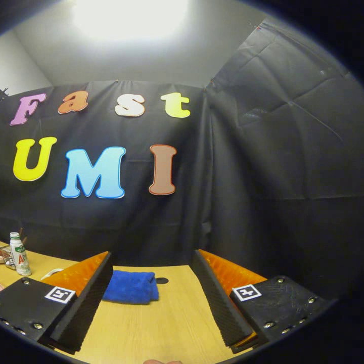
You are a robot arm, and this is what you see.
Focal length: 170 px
[INFO] excess range of the spot at pixel <126, 105> relative to the spot at pixel <256, 239>: 9.2 in
[INFO] the spot at pixel <136, 218> distance from viewpoint: 30.6 in
[INFO] the spot at pixel <192, 125> depth from viewpoint: 38.6 in
